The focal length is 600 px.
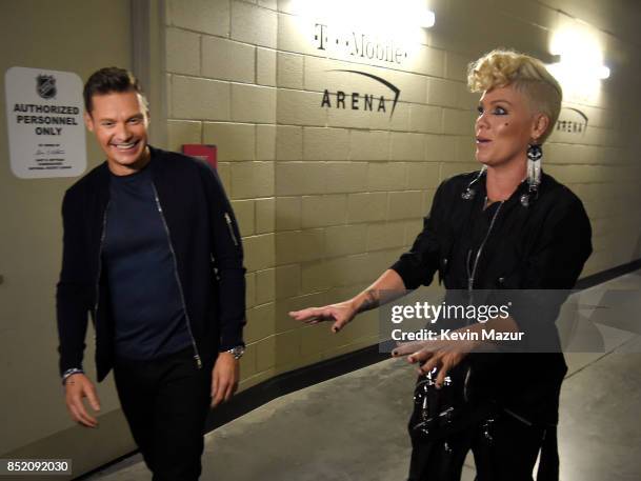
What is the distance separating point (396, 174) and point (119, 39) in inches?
83.7

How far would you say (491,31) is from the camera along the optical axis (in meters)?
4.63

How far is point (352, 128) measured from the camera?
12.1 feet

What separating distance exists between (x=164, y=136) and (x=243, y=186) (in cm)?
55

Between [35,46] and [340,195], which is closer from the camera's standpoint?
[35,46]

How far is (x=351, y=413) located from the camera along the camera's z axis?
339 cm

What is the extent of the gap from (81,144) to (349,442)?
1.91 metres

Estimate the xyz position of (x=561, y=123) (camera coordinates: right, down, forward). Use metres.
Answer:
(2.33, -1.13, 5.80)

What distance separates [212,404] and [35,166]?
115cm

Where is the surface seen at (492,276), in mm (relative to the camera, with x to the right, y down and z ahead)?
(466, 97, 1628)

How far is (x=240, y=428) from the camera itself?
3153 millimetres

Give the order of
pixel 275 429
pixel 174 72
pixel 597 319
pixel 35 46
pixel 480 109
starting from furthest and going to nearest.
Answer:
pixel 597 319 > pixel 275 429 > pixel 174 72 > pixel 35 46 > pixel 480 109

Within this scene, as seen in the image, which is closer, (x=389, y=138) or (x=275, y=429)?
(x=275, y=429)

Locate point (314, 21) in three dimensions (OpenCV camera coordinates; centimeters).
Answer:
(-4, -122, 333)

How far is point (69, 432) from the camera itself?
253 centimetres

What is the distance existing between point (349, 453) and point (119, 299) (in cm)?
168

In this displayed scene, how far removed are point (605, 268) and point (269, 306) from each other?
5138 millimetres

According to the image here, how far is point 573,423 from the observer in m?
3.32

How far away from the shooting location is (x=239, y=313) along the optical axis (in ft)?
5.94

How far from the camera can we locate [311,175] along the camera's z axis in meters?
3.48

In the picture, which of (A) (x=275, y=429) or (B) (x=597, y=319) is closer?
(A) (x=275, y=429)

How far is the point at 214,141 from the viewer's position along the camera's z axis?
2.89m

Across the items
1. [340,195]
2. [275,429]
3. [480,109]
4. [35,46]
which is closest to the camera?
[480,109]
